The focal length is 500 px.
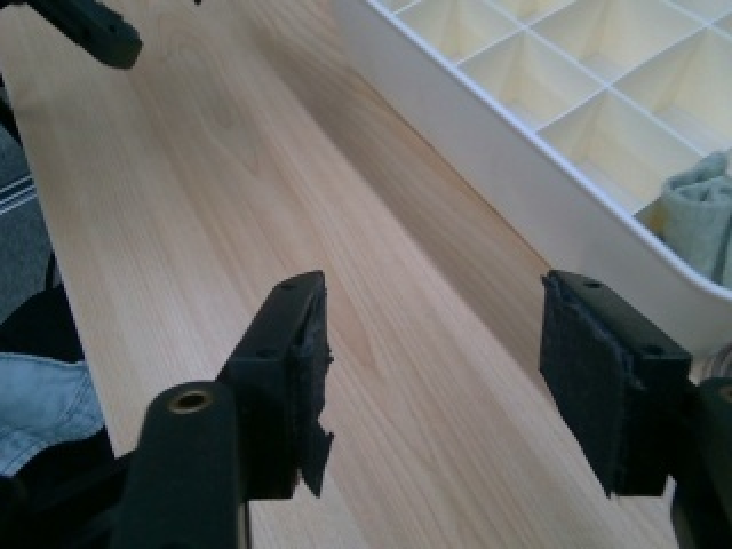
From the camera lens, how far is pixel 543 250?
0.23m

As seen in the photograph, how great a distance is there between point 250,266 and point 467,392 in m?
0.13

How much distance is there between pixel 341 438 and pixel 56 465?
8.63 inches

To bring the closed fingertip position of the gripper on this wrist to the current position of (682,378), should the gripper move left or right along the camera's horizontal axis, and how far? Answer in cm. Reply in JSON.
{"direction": "right", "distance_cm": 2.8}

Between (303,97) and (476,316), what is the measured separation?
0.19 m

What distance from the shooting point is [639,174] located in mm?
233

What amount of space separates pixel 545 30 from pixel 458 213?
109mm

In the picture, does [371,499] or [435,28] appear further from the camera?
[435,28]

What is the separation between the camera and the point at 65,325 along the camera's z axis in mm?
403

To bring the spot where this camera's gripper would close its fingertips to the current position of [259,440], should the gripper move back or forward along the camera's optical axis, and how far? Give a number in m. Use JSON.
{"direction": "back", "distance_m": 0.038}

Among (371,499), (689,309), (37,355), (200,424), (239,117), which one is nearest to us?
(200,424)

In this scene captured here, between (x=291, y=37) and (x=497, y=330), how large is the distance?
26.5 centimetres

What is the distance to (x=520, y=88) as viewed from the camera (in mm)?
278

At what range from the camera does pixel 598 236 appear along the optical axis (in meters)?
0.18

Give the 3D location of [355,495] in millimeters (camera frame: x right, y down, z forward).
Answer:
(-4, 91, 205)

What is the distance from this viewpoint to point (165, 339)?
0.26 meters

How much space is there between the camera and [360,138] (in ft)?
0.99

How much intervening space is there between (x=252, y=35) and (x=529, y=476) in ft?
1.14

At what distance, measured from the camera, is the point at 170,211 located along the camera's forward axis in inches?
11.87

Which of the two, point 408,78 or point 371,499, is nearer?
point 371,499

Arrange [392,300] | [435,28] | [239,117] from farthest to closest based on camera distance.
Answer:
[239,117], [435,28], [392,300]

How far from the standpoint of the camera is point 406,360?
22.9 centimetres

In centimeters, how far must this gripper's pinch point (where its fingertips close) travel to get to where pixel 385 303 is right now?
13.4

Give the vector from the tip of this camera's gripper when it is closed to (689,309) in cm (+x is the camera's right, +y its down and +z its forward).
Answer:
(9.1, 0.5, 4.4)

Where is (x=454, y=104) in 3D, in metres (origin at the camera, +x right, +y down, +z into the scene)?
(0.039, -0.076, 0.219)

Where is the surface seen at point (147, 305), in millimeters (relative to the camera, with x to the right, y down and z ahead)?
(-116, 17, 271)

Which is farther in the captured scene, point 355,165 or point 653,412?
point 355,165
